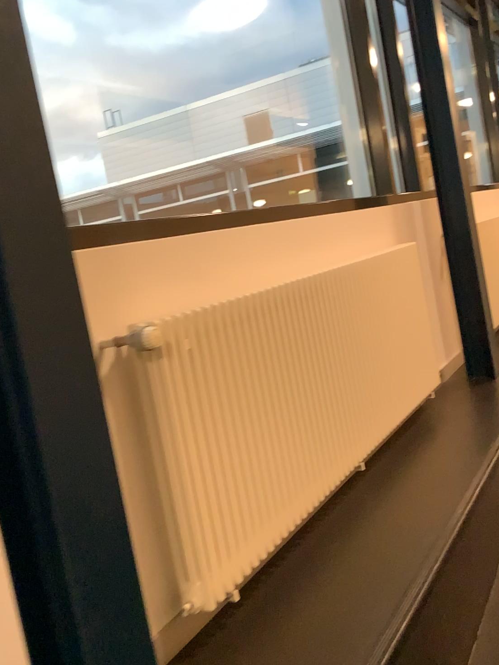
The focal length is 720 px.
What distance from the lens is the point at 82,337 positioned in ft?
4.17

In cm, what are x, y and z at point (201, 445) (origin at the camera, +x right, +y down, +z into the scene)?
(-13, 30, 191)

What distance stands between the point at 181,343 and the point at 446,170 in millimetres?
2683

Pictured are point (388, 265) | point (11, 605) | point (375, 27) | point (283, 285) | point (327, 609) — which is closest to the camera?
point (11, 605)

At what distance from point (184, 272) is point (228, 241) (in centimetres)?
29

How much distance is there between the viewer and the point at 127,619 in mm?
1304

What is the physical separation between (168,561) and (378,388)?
1.44 metres

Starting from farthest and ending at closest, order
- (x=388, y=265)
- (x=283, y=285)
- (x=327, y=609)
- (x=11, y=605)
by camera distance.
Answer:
(x=388, y=265)
(x=283, y=285)
(x=327, y=609)
(x=11, y=605)

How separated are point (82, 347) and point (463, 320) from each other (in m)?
3.18

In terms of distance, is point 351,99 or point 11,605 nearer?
point 11,605

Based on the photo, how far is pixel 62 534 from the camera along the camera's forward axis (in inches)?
49.6

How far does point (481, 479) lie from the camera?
108 inches

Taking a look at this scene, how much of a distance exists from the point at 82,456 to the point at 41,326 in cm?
24

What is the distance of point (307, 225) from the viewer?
288 centimetres

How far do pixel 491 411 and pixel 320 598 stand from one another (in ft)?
5.93

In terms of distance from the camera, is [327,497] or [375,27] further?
[375,27]

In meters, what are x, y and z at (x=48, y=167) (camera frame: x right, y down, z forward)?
(-0.35, -0.28, 1.23)

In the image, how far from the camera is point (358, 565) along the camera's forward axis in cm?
215

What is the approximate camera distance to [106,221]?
1.89 metres

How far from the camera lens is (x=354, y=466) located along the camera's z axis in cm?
279

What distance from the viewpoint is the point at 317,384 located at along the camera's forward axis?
2529 mm

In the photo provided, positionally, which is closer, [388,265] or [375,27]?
[388,265]

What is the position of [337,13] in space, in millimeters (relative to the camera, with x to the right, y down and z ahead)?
(492, -1770, 3925)
